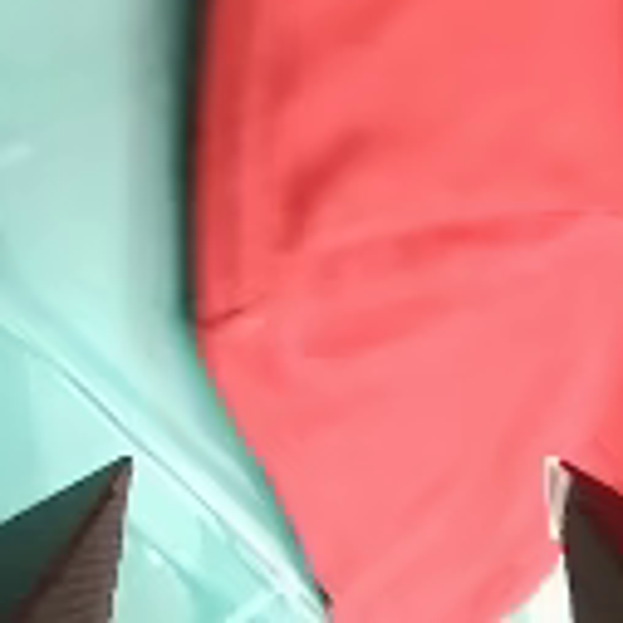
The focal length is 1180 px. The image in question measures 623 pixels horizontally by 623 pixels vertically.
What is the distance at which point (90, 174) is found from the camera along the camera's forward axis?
0.215 metres

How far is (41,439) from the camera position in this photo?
0.239 meters

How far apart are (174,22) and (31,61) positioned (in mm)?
28

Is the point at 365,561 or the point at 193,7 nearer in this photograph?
the point at 193,7

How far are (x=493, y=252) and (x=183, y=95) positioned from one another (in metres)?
0.116

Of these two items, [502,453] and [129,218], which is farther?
[502,453]

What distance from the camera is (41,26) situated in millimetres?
194

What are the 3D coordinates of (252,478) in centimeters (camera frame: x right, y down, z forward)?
(-1.4, 4.1, 29.2)

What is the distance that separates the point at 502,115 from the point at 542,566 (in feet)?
0.676

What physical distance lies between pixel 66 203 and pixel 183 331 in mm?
47

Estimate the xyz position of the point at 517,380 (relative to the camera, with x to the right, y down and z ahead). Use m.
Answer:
(0.061, 0.020, 0.349)

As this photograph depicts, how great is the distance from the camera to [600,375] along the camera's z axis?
383mm

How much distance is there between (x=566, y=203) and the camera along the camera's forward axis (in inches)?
12.59

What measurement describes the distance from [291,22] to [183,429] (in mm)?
95

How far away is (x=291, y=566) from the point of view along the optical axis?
1.061 ft

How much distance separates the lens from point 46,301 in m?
0.223

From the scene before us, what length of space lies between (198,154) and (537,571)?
0.843 feet

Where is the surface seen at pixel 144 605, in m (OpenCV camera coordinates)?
(-0.040, 0.071, 0.288)

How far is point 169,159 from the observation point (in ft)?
0.738

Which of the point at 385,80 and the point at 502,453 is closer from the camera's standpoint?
the point at 385,80

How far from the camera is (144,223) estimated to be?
0.750 feet
